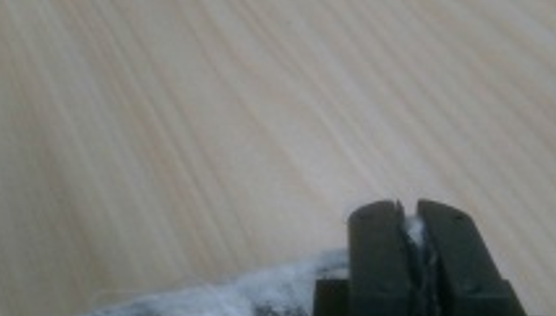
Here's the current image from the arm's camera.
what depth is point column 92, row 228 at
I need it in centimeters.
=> 18.0 cm
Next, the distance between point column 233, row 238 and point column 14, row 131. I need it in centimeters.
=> 8.6 cm
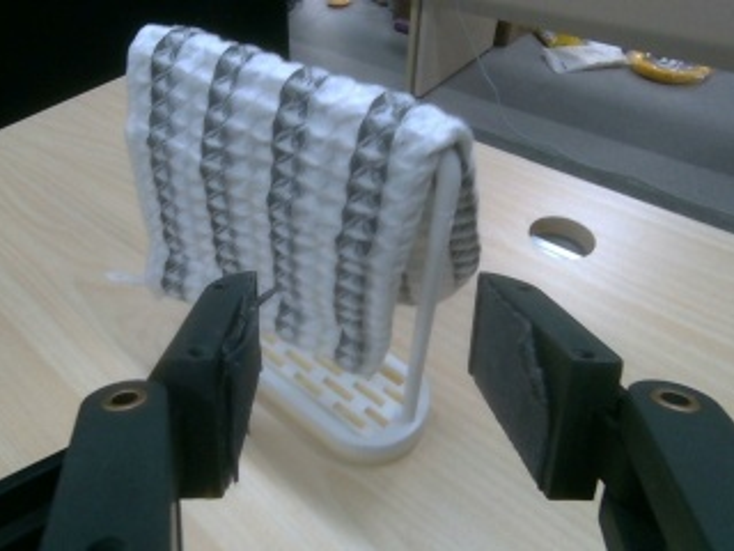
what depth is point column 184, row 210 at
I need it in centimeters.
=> 22.5 cm
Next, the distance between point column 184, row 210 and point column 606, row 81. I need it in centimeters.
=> 203.4 cm
